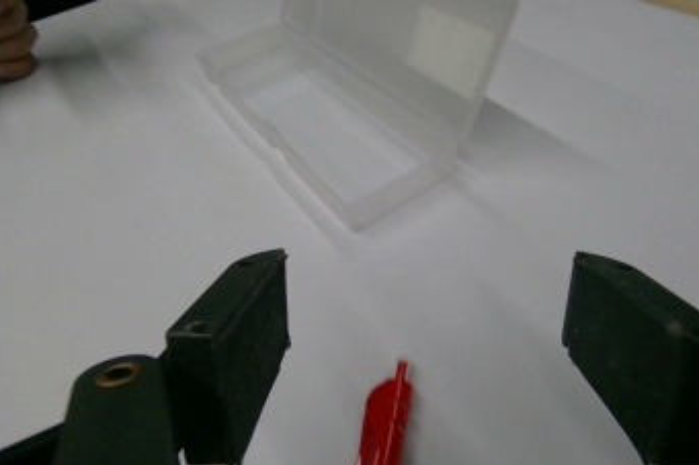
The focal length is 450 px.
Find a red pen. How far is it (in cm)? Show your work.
Location: (388, 406)
Endpoints: (363, 423), (405, 431)
Span in pixels = sqrt((405 - 363)^2 + (431 - 423)^2) = 43 px
Actual span: about 1.5 cm
Depth = focal length * actual span / span in pixels = 450 * 1.5 / 43 = 15.7 cm
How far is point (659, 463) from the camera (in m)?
0.071
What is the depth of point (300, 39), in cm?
36.3
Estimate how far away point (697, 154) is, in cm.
23.9
